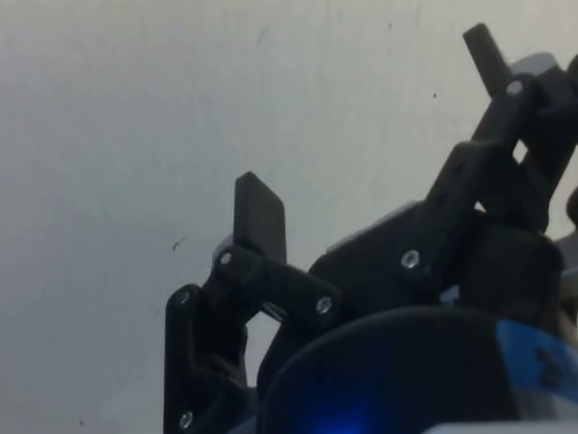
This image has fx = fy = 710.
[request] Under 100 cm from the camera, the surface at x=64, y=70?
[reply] yes
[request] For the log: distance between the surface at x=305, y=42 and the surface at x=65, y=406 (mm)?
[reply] I'd say 382 mm.
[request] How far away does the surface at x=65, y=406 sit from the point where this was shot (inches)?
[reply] Depth: 24.5 in.
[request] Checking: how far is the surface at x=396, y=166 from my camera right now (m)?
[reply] 0.509 m or so.
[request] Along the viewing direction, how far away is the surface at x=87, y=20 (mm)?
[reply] It's roughly 453 mm from the lens.
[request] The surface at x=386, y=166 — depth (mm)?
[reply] Depth: 508 mm.
